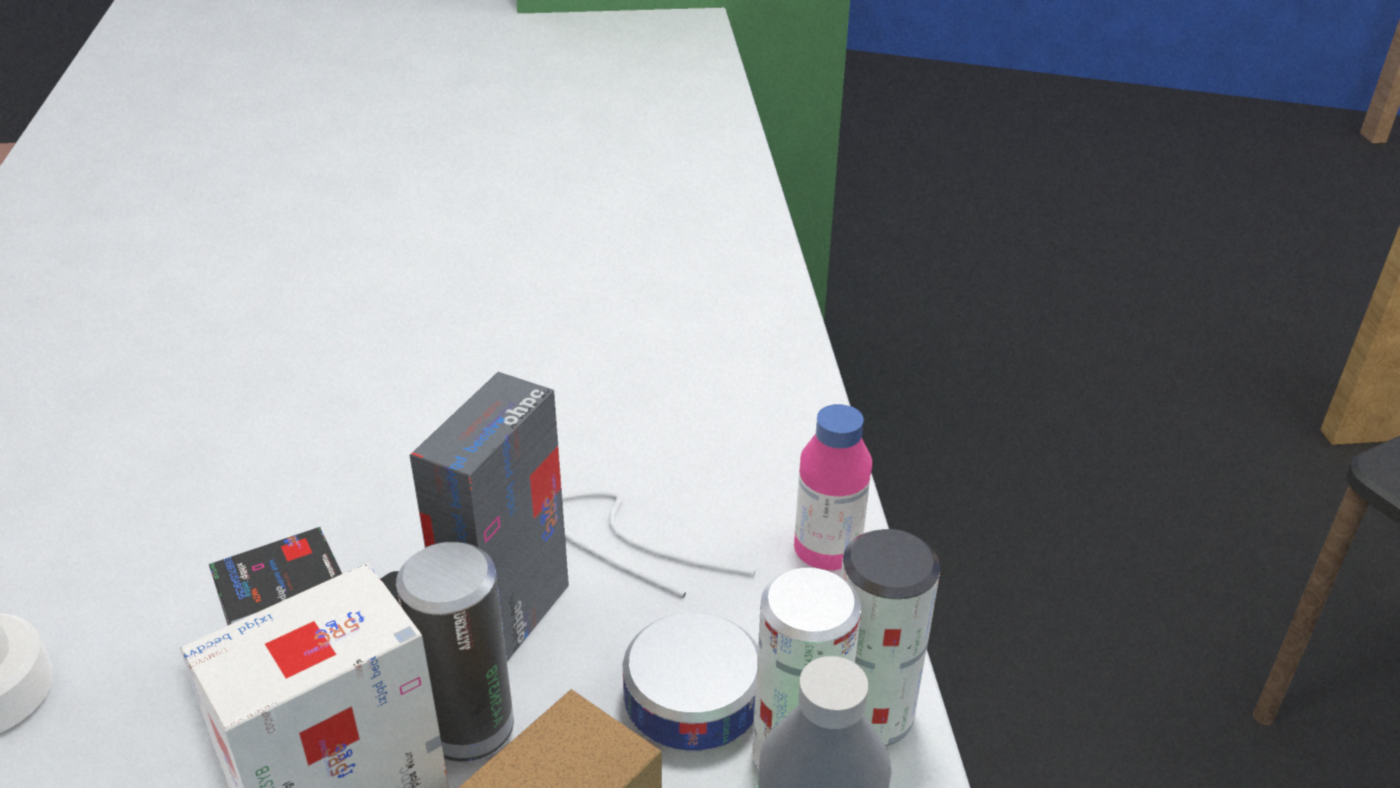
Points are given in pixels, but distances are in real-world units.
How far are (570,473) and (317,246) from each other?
0.415 metres

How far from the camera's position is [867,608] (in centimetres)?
70.0

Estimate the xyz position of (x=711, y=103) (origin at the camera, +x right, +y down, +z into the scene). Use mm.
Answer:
(13, -330, 1470)

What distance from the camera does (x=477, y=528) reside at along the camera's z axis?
733mm

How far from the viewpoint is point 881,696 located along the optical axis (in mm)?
738

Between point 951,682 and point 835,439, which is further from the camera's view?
point 951,682

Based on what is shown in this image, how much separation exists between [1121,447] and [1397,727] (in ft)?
2.131

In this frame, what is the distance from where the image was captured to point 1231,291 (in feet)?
8.858

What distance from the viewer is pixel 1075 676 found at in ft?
6.172

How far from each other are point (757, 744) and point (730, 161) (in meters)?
0.760

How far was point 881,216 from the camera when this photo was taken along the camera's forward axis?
2.934 metres

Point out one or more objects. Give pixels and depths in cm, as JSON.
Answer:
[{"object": "bottle", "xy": [832, 488], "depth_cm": 84.1}]

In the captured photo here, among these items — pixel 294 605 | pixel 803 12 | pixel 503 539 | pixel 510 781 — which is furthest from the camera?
pixel 803 12

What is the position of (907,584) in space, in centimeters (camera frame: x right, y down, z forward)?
(11.1, 10.2, 69.1)

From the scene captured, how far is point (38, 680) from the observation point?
0.781 m

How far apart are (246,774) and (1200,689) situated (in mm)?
1588

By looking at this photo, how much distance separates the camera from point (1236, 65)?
134.54 inches

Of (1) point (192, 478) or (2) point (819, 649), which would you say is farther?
(1) point (192, 478)
